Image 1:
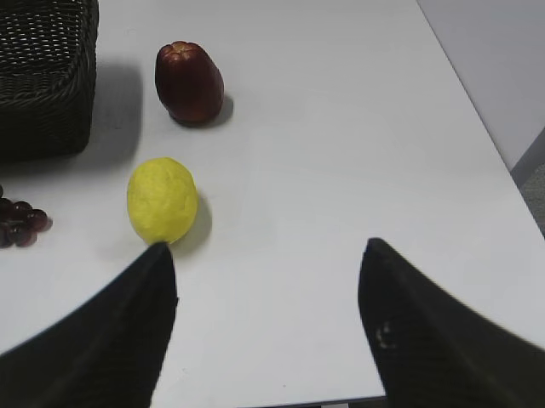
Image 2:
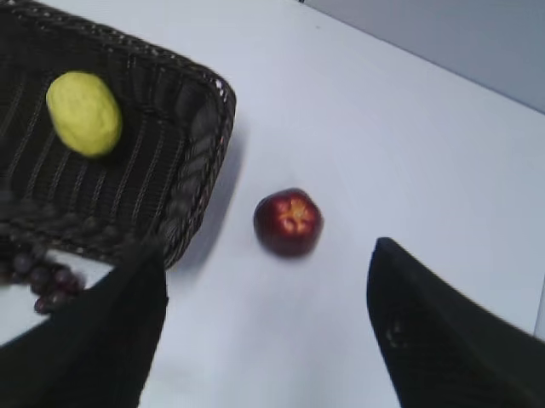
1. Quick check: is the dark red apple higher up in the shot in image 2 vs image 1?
no
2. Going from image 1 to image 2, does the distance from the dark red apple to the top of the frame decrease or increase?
increase
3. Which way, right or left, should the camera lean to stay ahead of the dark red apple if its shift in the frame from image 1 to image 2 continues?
right
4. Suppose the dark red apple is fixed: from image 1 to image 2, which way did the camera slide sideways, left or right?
left
